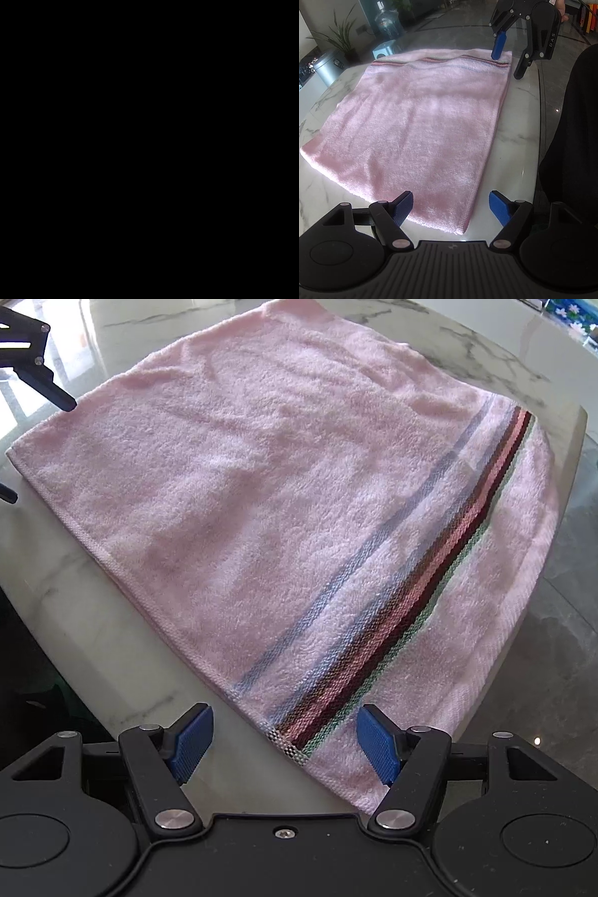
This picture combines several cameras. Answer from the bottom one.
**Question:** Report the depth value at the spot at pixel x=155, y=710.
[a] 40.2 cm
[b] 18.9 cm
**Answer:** b

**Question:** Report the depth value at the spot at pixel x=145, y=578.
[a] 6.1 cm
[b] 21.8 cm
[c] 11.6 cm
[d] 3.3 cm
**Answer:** b

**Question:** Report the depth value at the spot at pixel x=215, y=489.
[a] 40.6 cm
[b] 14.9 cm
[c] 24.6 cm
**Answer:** c

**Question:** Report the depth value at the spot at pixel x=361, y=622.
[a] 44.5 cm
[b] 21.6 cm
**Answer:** b

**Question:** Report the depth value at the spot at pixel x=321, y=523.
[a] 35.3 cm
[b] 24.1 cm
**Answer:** b

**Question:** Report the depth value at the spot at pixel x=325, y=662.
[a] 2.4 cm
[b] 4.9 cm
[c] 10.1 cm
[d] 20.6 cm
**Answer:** d

